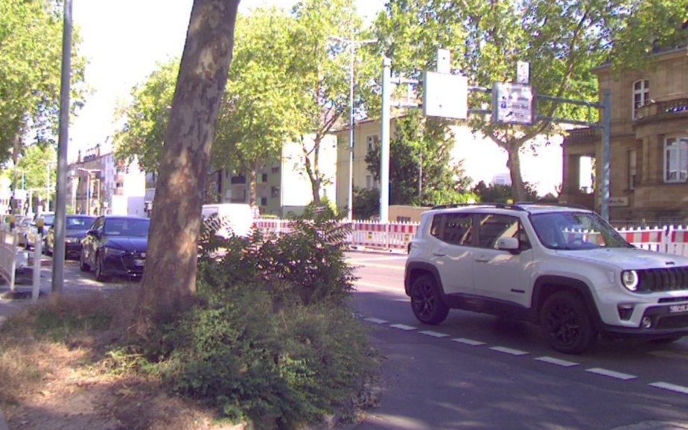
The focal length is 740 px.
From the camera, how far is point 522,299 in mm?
9493

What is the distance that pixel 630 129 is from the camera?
4697cm

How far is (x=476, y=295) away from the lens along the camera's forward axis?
1023 cm

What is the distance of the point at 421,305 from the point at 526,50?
25.6 meters

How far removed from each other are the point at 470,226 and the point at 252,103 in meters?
46.1

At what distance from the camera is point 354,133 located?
72.3 m

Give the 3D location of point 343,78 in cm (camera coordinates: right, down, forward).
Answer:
(-18, -978, 5540)

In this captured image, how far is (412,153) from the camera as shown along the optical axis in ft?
178

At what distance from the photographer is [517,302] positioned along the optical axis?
9568 mm

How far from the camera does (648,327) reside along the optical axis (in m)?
8.49

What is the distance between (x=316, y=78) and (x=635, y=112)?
2140 cm

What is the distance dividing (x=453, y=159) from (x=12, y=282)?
2083 inches

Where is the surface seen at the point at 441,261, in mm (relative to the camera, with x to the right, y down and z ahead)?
(1353, 630, 10801)

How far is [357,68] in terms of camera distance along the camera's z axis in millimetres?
54826

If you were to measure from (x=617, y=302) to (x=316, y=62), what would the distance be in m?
46.7

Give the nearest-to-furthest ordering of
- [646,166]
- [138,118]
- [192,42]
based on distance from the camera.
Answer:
1. [192,42]
2. [646,166]
3. [138,118]

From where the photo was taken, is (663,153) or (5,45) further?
(5,45)

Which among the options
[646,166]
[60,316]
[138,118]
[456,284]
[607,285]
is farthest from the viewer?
[138,118]

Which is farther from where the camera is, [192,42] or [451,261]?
[451,261]

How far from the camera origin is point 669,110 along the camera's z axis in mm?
39461

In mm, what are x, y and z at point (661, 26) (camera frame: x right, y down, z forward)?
(13776, -8015, 34548)

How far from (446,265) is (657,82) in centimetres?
3932

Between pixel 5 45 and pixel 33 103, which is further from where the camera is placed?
pixel 33 103
